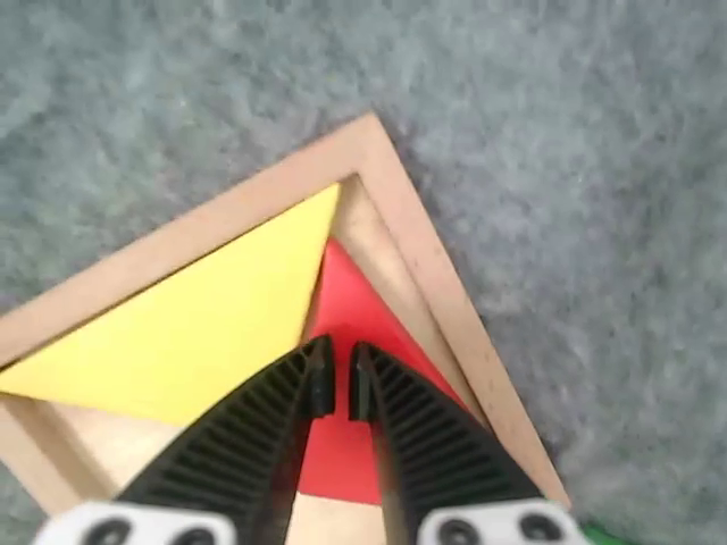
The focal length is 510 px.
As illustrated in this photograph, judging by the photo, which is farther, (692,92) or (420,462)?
(692,92)

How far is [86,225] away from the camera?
0.404 feet

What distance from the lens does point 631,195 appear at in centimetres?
13.1

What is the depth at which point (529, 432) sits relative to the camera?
5.33 inches

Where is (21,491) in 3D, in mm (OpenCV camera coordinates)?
(-98, 60, 140)

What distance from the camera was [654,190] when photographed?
0.131 meters

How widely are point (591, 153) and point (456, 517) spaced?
9.4 cm

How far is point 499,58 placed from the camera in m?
0.120

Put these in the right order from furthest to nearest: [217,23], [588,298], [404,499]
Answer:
[588,298] > [217,23] > [404,499]

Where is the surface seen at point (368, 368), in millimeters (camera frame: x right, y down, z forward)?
(-1, 20, 110)

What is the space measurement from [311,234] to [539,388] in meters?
0.077

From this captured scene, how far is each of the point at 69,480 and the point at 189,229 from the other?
0.075 metres

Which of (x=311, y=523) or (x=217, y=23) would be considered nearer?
(x=217, y=23)

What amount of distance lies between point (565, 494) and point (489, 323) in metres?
0.054

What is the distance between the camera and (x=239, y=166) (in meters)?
0.122

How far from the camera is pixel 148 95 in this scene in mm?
117

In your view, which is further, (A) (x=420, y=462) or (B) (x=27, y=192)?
(B) (x=27, y=192)

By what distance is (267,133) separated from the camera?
0.120 m

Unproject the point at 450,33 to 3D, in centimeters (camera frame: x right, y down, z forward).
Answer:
(1.7, -5.5, 11.8)

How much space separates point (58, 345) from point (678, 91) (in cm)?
15.9

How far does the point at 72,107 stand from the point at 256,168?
0.042m

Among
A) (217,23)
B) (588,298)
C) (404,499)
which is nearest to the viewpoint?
(404,499)

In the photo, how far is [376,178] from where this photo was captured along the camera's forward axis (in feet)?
0.381
